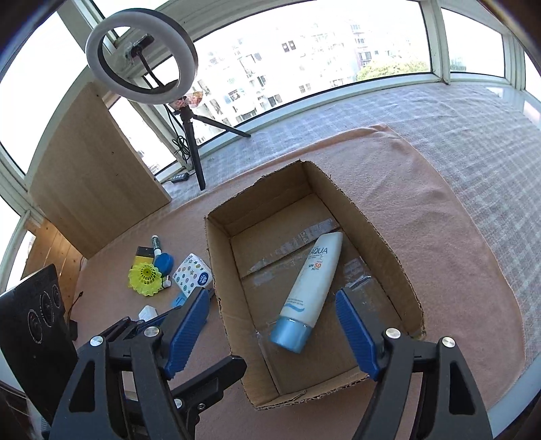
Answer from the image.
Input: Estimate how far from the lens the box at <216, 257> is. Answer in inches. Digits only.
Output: 10.2
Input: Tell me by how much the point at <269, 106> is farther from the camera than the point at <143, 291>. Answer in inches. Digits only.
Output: 7.1
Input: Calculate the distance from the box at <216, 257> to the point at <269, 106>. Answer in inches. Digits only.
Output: 18.5
